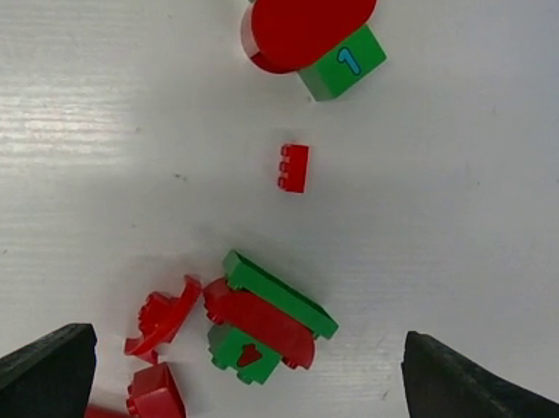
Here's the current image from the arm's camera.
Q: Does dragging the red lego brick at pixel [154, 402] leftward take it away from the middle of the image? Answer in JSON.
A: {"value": "yes"}
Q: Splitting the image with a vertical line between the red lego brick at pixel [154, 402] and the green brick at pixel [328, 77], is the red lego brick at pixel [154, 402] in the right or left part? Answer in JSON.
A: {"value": "left"}
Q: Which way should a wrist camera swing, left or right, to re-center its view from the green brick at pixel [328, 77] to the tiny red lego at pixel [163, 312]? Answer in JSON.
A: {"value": "left"}
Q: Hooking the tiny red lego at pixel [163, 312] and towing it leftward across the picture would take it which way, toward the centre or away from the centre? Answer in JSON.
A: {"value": "away from the centre"}
